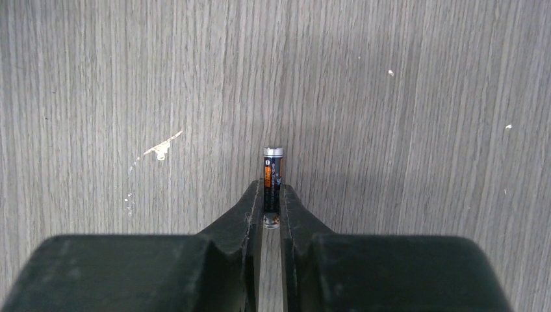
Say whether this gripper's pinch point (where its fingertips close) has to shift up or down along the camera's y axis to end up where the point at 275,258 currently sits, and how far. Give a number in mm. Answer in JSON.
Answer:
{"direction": "down", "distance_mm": 40}

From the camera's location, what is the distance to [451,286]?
1.21 inches

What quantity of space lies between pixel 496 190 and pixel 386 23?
0.11 m

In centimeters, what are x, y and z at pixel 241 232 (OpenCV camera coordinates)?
(-1.0, 2.2, 8.1)

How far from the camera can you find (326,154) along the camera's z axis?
0.15 meters

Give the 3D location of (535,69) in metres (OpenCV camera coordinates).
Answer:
(0.138, -0.047, 0.149)

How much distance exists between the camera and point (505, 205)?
0.16 m

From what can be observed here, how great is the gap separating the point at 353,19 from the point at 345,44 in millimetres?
13

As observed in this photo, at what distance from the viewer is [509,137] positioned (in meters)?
0.15

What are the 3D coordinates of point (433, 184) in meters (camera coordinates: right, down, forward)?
(0.087, 0.015, 0.155)

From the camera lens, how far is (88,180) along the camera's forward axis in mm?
150

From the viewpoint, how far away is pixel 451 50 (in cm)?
14.6

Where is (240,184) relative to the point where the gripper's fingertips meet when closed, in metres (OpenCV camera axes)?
(-0.017, -0.002, 0.003)

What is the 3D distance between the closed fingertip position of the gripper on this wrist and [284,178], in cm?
0.9

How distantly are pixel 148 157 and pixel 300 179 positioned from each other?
0.270 feet

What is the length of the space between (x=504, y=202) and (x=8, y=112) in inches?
10.76

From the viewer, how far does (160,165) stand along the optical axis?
15.0cm

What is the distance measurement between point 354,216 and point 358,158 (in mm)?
33

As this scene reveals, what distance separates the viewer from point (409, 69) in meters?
0.15

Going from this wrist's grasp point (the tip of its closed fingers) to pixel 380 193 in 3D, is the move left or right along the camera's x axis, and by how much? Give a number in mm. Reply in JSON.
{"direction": "right", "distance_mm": 60}

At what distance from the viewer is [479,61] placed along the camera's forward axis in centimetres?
14.7
